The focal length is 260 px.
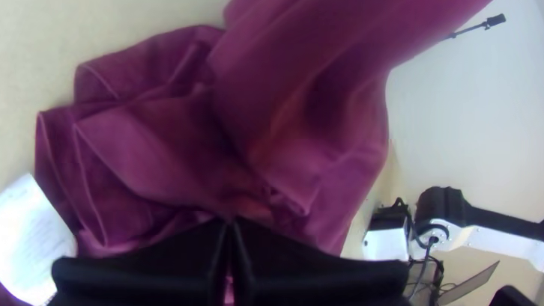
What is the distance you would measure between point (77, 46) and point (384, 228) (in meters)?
0.380

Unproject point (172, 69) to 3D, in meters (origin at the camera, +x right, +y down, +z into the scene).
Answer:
(-0.062, -0.054, 0.150)

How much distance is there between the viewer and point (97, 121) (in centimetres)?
10.0

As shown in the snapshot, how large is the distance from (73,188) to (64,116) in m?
0.037

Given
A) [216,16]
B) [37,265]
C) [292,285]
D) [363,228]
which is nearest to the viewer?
[292,285]

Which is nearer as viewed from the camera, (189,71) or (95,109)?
(95,109)

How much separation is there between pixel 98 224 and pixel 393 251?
0.355 metres

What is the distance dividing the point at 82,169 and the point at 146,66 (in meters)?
0.076

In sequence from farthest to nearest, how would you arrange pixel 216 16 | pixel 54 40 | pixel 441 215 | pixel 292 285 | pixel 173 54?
1. pixel 441 215
2. pixel 216 16
3. pixel 173 54
4. pixel 54 40
5. pixel 292 285

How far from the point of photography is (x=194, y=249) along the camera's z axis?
0.190ft

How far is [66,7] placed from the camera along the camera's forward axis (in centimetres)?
10.4

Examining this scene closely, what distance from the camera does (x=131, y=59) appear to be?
13.2cm

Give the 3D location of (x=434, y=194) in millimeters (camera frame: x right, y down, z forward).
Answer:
(226, 54, 300)

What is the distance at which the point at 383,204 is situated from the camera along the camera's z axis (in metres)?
0.414

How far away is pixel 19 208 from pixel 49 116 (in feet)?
0.153

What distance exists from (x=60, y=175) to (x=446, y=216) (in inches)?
14.48

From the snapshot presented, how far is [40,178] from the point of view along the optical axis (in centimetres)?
8.3

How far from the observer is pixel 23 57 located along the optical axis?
8.3cm

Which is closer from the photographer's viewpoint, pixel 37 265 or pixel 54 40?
pixel 37 265

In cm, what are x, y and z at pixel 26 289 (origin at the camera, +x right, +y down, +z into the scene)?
(-10.4, 6.2, 6.2)

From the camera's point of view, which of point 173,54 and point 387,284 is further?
point 173,54

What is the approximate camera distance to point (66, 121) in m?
0.095

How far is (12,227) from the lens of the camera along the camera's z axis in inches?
2.54
